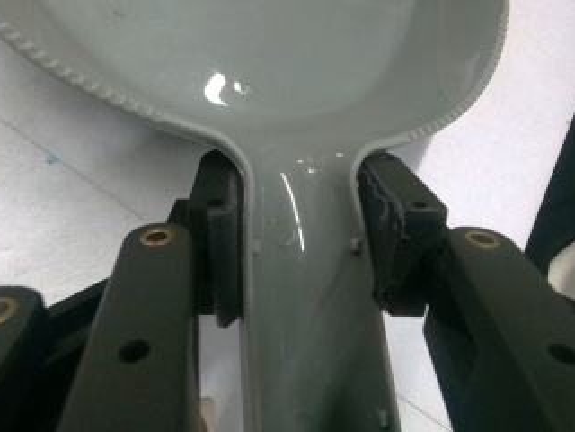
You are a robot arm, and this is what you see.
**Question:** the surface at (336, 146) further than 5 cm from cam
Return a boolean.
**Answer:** true

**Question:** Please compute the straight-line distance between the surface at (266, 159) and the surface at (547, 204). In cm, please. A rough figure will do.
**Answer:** about 29 cm

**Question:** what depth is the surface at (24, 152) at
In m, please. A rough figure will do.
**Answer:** about 0.10 m

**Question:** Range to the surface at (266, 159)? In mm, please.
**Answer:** about 98 mm

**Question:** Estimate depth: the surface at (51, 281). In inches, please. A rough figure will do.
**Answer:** about 4 in

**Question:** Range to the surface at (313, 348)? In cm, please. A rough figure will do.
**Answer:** about 8 cm

